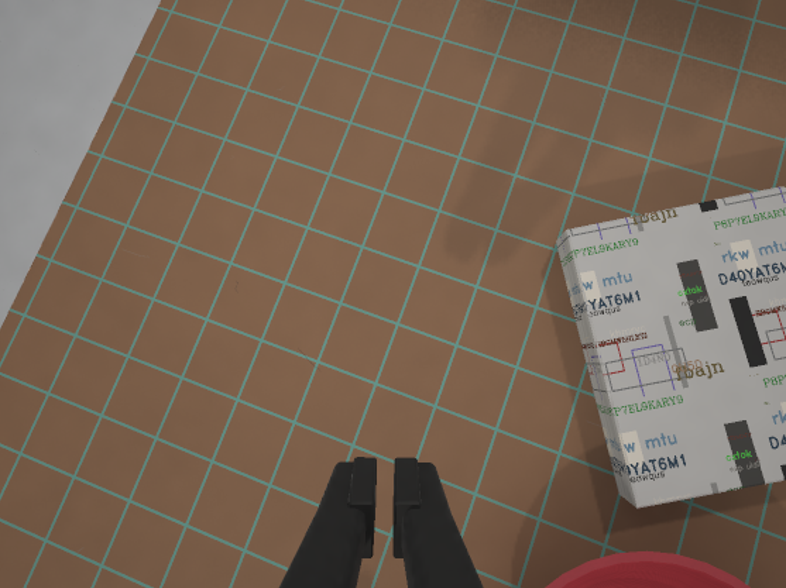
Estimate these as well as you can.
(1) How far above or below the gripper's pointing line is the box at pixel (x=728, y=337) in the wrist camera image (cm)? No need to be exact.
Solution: Up by 2 cm.
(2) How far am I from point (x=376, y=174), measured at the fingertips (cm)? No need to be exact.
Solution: ~14 cm.
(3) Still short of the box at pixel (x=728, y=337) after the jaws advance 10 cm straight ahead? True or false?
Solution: False.
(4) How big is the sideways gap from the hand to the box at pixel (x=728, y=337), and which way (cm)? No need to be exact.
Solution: Right by 12 cm.
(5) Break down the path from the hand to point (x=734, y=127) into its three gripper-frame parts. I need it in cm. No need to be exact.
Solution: Right by 15 cm, up by 10 cm and forward by 10 cm.
